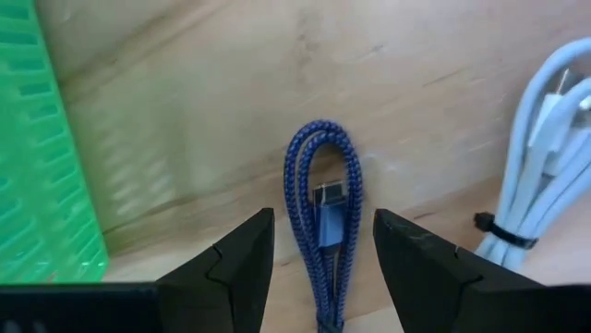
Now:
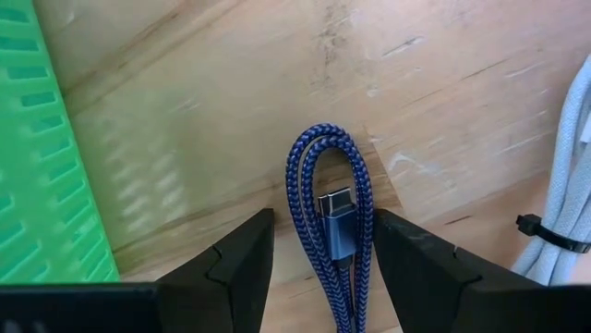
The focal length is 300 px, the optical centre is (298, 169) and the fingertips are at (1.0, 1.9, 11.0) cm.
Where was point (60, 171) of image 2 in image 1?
[55, 156]
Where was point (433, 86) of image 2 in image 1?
[400, 90]
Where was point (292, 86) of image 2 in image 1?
[270, 85]
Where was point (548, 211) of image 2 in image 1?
[500, 209]
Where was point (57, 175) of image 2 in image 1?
[53, 159]
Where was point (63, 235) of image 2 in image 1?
[56, 213]
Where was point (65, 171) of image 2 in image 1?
[60, 156]
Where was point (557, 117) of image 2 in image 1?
[510, 122]
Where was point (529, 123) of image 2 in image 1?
[486, 128]
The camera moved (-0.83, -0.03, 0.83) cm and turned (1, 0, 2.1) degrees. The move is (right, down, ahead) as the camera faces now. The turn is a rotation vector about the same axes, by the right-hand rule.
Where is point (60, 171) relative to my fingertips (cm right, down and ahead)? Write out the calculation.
Match in image 1: (55, 156)
Lens distortion: small
Without the rotation = (55, 156) rotated by (-1, 0, -2.1) degrees = (55, 170)
Parallax in x = 55 - 60 = -5 px, too small to triangulate
Depth by eye ~ 9.1 cm
Right of the camera = (x - centre x) * depth / focal length = (60 - 298) * 9.1 / 300 = -7.2 cm
Down from the camera = (y - centre y) * depth / focal length = (171 - 169) * 9.1 / 300 = 0.1 cm
Offset = (right, down, depth) - fingertips = (-7.2, 0.1, 9.1) - (1.0, 1.9, 11.0) = (-8.2, -1.8, -1.9) cm
Would closing now pinch that exact spot? no
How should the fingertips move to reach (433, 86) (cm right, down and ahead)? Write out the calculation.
Match in image 1: (400, 90)
Lens distortion: small
Without the rotation = (400, 90) rotated by (-1, 0, -2.1) degrees = (397, 92)
Parallax in x = 397 - 433 = -36 px
Pixels from centre = 397 - 298 = 99 px
Depth = (focal length * move right - pixels from centre * move ahead) / parallax = (300 * (-0.83) - 99 * 0.83) / (-36) = (-249 - 82.17) / (-36) = -331.17 / (-36) = 9.2 cm
Right of the camera = (x - centre x) * depth / focal length = (433 - 298) * 9.2 / 300 = 4.1 cm
Down from the camera = (y - centre y) * depth / focal length = (86 - 169) * 9.2 / 300 = -2.5 cm
Offset = (right, down, depth) - fingertips = (4.1, -2.5, 9.2) - (1.0, 1.9, 11.0) = (3.1, -4.4, -1.8) cm
Would closing now pinch that exact spot? no
